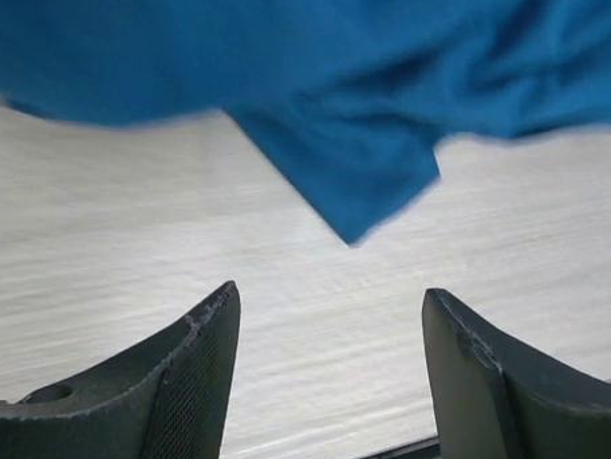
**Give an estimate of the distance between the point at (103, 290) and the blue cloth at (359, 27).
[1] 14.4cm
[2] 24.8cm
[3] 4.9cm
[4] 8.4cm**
1

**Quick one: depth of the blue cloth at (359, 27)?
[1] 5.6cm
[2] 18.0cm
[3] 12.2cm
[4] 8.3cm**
2

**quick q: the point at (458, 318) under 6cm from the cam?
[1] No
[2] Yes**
1

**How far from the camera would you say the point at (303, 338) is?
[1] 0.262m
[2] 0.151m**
1

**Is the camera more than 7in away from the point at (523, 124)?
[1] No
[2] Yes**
2

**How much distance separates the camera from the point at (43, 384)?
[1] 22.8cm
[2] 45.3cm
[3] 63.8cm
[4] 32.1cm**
1

